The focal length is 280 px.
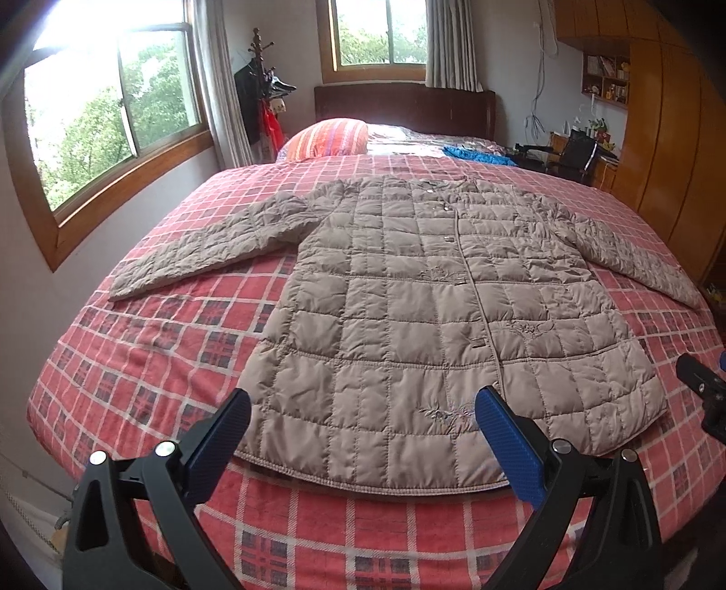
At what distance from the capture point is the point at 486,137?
2229mm

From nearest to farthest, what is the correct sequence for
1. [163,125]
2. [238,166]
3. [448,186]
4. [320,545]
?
[320,545] < [448,186] < [163,125] < [238,166]

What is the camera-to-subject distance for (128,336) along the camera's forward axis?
1.068 ft

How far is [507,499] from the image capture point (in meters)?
0.177

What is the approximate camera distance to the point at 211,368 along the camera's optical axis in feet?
0.944

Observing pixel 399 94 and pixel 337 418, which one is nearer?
pixel 337 418

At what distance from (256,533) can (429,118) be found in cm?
301.7

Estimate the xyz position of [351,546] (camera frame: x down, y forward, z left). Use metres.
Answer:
(0.190, 0.165, 0.008)

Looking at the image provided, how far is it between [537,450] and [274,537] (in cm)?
22.1

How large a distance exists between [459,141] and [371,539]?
2702 millimetres

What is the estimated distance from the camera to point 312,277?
34.8 cm

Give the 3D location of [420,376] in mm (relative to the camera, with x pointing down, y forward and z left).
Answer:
(63, 256, -56)

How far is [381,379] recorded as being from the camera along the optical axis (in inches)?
10.12

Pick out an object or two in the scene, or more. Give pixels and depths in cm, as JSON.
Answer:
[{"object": "bed", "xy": [150, 354], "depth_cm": 30.1}]

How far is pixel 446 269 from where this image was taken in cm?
35.3

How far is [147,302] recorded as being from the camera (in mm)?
376

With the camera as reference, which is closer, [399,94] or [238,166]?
[238,166]

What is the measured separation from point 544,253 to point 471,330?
0.228 meters
